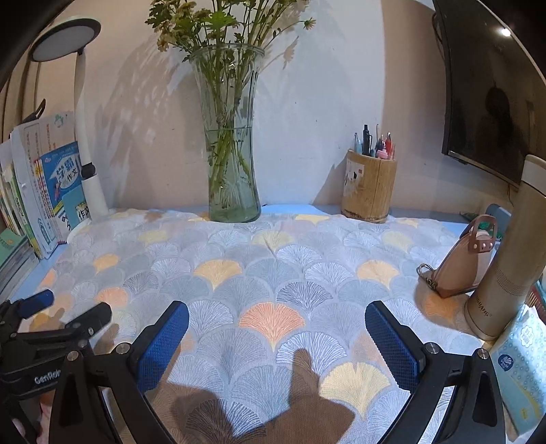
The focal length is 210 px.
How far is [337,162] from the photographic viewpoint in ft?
1.255

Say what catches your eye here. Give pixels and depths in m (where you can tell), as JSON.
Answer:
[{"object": "pen holder", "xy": [369, 186], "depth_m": 0.322}, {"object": "flask", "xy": [508, 259]}, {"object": "lamp", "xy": [85, 136]}]

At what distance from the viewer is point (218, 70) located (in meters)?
0.242

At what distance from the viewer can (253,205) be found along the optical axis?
36.1 centimetres

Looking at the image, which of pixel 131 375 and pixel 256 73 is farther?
pixel 256 73

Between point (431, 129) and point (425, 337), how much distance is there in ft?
1.422

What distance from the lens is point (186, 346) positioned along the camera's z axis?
0.457 ft

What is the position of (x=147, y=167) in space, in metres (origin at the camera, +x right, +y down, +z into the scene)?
(-0.283, -0.159, 0.390)

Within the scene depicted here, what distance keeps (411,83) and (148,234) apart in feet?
1.954

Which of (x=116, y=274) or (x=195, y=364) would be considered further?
(x=116, y=274)

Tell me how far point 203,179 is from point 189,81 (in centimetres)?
21.2

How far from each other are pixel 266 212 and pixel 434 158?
41.5cm

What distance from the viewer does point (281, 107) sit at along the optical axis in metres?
0.338

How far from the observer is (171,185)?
41.9 cm

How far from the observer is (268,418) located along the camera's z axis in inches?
4.20

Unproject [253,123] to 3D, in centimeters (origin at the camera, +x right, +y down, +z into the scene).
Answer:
(-3.9, -21.7, 35.4)

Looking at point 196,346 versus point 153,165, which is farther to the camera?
point 153,165

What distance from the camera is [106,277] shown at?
20.3cm
